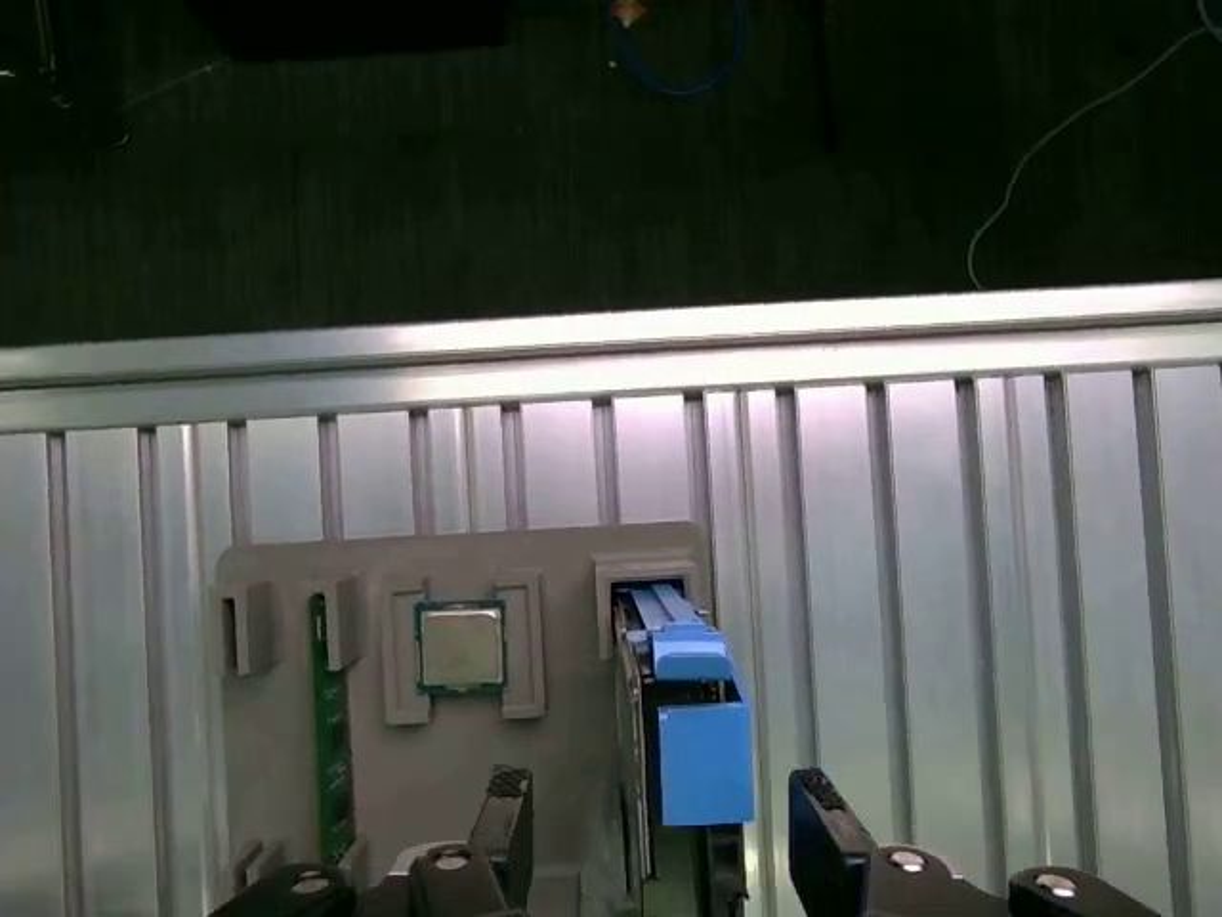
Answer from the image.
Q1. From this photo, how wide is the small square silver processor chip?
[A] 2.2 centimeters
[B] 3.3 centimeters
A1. B

